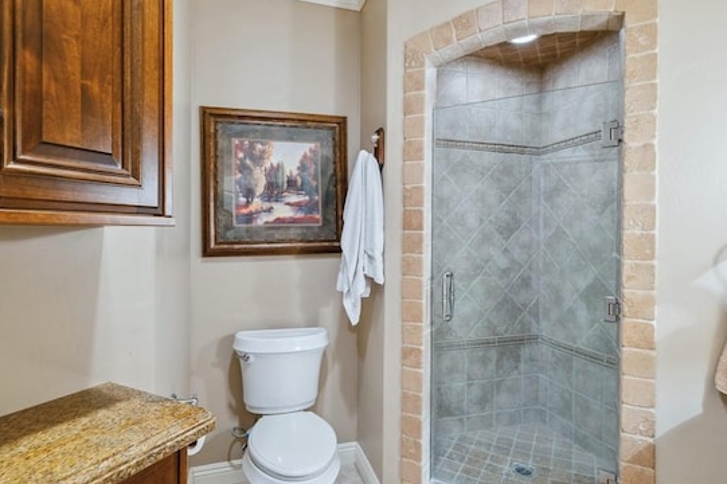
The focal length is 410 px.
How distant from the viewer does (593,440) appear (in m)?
2.07

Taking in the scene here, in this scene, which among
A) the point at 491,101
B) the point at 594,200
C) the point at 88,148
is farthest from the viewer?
the point at 491,101

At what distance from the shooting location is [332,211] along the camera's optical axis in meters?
2.39

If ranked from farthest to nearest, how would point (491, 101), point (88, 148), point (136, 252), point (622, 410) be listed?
point (491, 101) → point (622, 410) → point (136, 252) → point (88, 148)

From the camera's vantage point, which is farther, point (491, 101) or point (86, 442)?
point (491, 101)

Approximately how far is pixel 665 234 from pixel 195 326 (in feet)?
7.11

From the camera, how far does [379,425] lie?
2.06 m

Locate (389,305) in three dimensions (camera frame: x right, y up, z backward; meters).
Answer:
(0.12, -0.30, -1.97)

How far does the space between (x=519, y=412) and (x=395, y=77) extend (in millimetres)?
2161

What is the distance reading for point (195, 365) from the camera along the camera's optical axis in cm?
221

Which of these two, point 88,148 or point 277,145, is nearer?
point 88,148

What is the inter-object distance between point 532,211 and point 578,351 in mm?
873

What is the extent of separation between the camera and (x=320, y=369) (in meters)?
2.33

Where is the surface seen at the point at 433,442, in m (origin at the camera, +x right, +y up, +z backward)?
(0.34, -0.98, -2.01)

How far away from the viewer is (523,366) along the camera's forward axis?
8.78ft

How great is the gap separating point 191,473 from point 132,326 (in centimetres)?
134

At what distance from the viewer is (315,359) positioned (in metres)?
2.14

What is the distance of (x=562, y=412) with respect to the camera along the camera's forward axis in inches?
99.5

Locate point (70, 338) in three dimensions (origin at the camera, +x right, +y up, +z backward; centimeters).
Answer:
(-76, -25, -108)

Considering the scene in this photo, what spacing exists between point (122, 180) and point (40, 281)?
0.42 meters

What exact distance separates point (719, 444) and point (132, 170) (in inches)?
79.2

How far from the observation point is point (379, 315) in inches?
80.9

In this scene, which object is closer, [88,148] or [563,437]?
[88,148]
